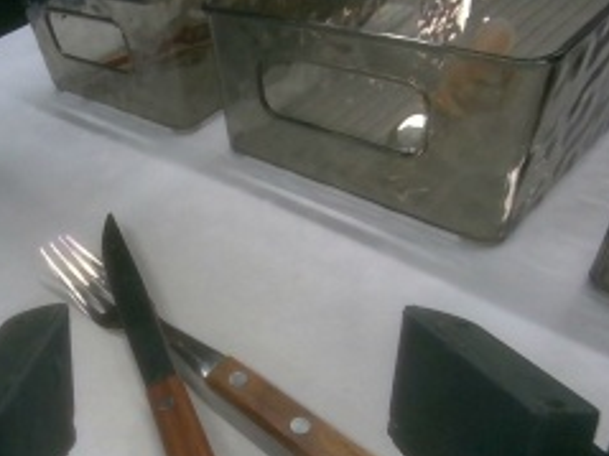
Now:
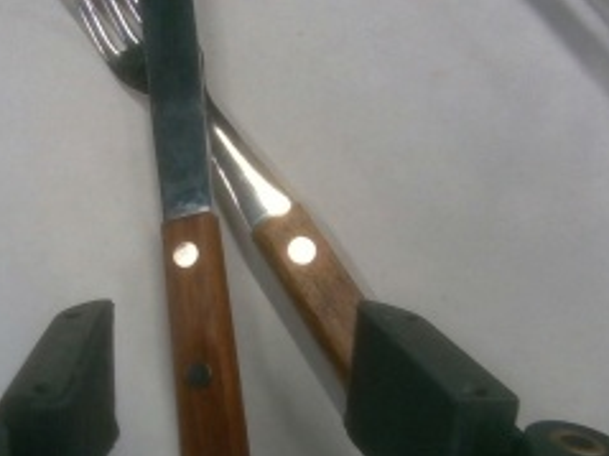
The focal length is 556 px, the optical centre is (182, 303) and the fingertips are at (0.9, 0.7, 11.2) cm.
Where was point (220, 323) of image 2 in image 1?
[197, 435]
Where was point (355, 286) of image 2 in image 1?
[279, 390]
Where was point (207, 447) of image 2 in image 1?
out of view
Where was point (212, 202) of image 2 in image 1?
[176, 373]
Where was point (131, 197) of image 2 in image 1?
[124, 390]
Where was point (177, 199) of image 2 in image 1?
[153, 376]
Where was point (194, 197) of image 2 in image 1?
[164, 371]
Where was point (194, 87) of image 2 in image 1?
[151, 314]
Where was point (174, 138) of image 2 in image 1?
[145, 343]
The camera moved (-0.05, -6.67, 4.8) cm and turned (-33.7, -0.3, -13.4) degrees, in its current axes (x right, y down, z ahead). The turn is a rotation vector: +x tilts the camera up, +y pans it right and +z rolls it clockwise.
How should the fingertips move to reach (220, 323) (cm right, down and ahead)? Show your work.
Same point in image 1: (197, 435)
Lens distortion: small
Without the rotation = (197, 435) rotated by (33.7, 0.3, 13.4) degrees = (209, 100)
Shift in y = 100 − 323 = -223 px
Pixels from centre = 100 − 303 = -203 px
Depth = (focal length × move down − pixels from centre × move ahead) ÷ shift = (556 × (-6.67) − (-203) × 4.8) ÷ (-223) = (-3708.52 − (-974.4)) ÷ (-223) = -2734.12 ÷ (-223) = 12.3 cm
Right of the camera = (x − centre x) × depth ÷ focal length = (220 − 182) × 12.3 ÷ 556 = 0.8 cm
Down from the camera = (y − centre y) × depth ÷ focal length = (323 − 303) × 12.3 ÷ 556 = 0.4 cm
From the fingertips = (right, down, depth) − fingertips = (0.8, 0.4, 12.3) − (0.9, 0.7, 11.2) = (-0.1, -0.3, 1.1) cm
Is that point where the fingertips would close? maybe
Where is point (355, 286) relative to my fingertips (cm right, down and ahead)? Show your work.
Same point in image 1: (279, 390)
Lens distortion: small
Without the rotation = (279, 390) rotated by (33.7, 0.3, 13.4) degrees = (306, 73)
Shift in y = 73 − 286 = -213 px
Pixels from centre = 73 − 303 = -230 px
Depth = (focal length × move down − pixels from centre × move ahead) ÷ shift = (556 × (-6.67) − (-230) × 4.8) ÷ (-213) = (-3708.52 − (-1104)) ÷ (-213) = -2604.52 ÷ (-213) = 12.2 cm
Right of the camera = (x − centre x) × depth ÷ focal length = (355 − 182) × 12.2 ÷ 556 = 3.8 cm
Down from the camera = (y − centre y) × depth ÷ focal length = (286 − 303) × 12.2 ÷ 556 = -0.4 cm
From the fingertips = (right, down, depth) − fingertips = (3.8, -0.4, 12.2) − (0.9, 0.7, 11.2) = (2.9, -1.1, 1.0) cm
Is that point where the fingertips would close? maybe
